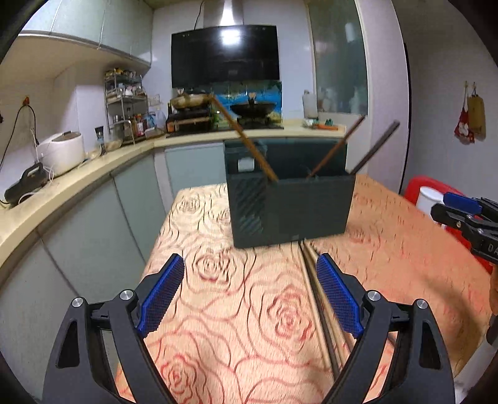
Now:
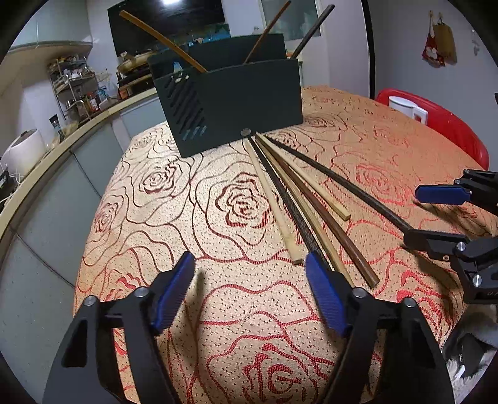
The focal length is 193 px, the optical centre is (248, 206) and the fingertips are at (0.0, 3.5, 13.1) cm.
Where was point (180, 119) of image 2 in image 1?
[243, 212]
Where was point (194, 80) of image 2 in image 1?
[265, 186]
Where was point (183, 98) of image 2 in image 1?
[251, 200]
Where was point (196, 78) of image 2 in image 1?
[267, 185]
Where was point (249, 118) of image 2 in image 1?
[302, 227]
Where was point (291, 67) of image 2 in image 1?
[349, 185]
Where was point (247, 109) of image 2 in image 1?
[303, 219]
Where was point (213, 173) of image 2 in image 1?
[265, 280]
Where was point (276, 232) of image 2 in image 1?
[311, 346]
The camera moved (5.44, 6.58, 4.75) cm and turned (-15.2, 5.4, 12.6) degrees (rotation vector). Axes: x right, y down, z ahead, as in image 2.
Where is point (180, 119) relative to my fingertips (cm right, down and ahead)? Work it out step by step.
Same point in image 1: (243, 212)
Lens distortion: too large to triangulate
Estimated depth ≈ 23.1 cm
Right of the camera ≈ -9.2 cm
Down from the camera ≈ -11.9 cm
From the fingertips = (right, down, depth) − fingertips = (-9.2, -11.9, 23.1) − (0.0, 3.5, 13.1) = (-9.2, -15.4, 10.0) cm
Is that point where the fingertips would close? no
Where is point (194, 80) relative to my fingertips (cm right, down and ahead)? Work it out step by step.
Same point in image 1: (265, 186)
Lens distortion: too large to triangulate
Estimated depth ≈ 20.0 cm
Right of the camera ≈ -6.9 cm
Down from the camera ≈ -16.1 cm
From the fingertips = (right, down, depth) − fingertips = (-6.9, -16.1, 20.0) − (0.0, 3.5, 13.1) = (-6.9, -19.6, 6.9) cm
Is that point where the fingertips would close? no
